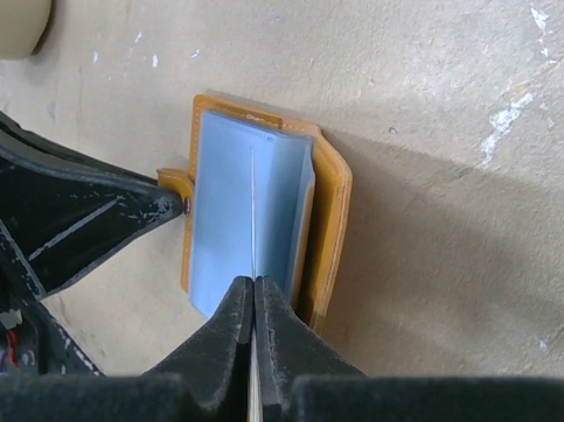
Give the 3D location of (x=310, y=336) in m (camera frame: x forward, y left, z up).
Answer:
(0.096, -0.005, -0.024)

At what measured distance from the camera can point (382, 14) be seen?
0.563ft

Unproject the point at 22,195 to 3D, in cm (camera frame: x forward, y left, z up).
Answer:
(20.7, 10.8, 0.7)

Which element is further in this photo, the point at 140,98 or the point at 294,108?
the point at 140,98

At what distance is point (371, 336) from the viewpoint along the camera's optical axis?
188 millimetres

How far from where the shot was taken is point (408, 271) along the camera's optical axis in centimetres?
17.4

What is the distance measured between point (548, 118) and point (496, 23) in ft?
0.100

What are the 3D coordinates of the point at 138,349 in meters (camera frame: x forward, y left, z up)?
(0.322, 0.094, -0.090)

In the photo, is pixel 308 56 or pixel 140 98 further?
pixel 140 98

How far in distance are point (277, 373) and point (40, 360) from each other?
1.414ft

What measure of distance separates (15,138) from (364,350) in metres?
0.171

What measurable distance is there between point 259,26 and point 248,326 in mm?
149

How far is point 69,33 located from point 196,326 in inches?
8.69

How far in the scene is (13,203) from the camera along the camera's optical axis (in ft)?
0.675

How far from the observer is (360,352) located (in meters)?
0.192

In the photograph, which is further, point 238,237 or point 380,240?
point 238,237

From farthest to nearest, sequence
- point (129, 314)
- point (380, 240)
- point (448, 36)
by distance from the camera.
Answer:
point (129, 314) > point (380, 240) > point (448, 36)

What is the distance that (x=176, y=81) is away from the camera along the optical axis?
258mm

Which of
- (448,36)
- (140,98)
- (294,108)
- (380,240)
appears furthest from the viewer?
(140,98)

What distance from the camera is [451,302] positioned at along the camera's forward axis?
0.164 m

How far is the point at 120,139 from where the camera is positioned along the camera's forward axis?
307 millimetres

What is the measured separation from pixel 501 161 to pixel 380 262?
0.178 feet

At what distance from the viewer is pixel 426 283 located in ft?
0.557
